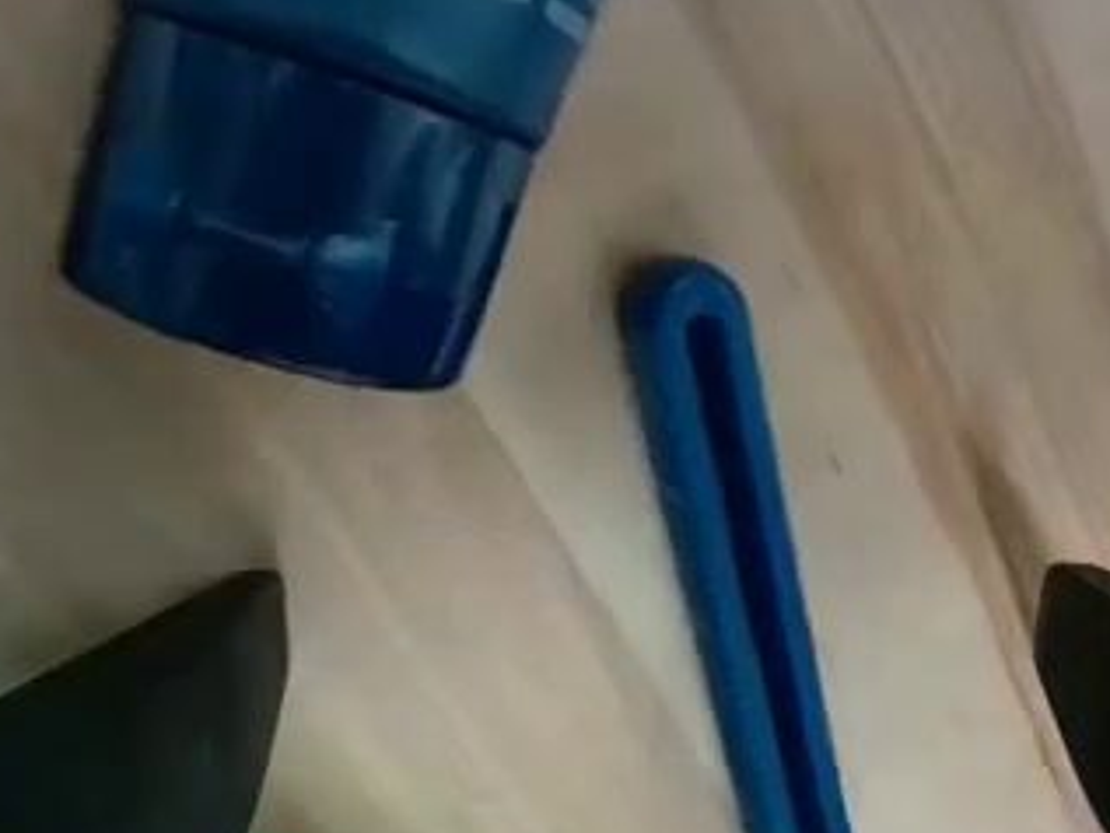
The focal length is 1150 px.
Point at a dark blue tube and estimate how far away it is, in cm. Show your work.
Location: (355, 57)
Opposite edges: (119, 17), (558, 109)
Span in the image = sqrt((558 - 119)^2 + (109 - 17)^2) = 449 px
Actual span: about 2.8 cm
Distance from the camera = focal length * actual span / span in the image = 1150 * 2.8 / 449 = 7.2 cm
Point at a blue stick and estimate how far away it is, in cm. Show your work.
Location: (744, 656)
Opposite edges: (706, 679), (813, 658)
Span in the image = sqrt((813 - 706)^2 + (679 - 658)^2) = 109 px
Actual span: about 1.1 cm
Distance from the camera = focal length * actual span / span in the image = 1150 * 1.1 / 109 = 11.6 cm
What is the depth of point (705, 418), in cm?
10.7
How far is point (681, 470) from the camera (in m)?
0.107
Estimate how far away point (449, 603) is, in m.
0.112
